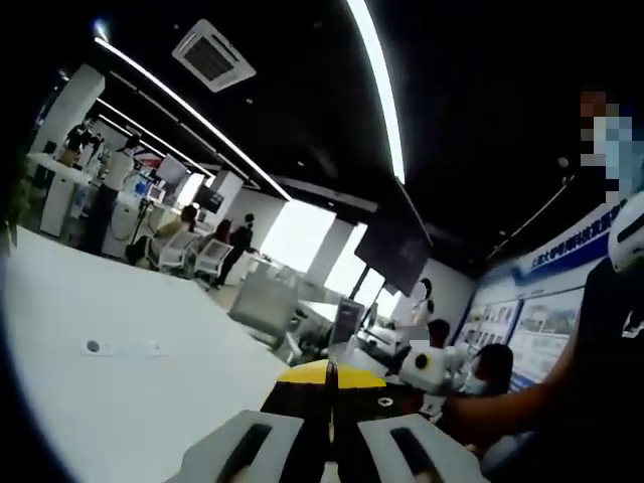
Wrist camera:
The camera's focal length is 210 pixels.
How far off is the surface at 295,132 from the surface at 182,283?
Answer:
2997 millimetres.
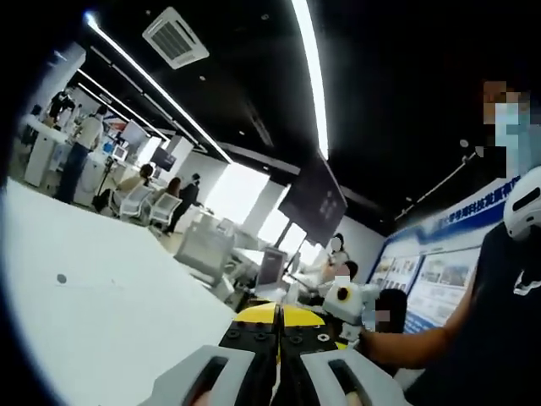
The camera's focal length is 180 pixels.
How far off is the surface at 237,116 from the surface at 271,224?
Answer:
2984 millimetres.
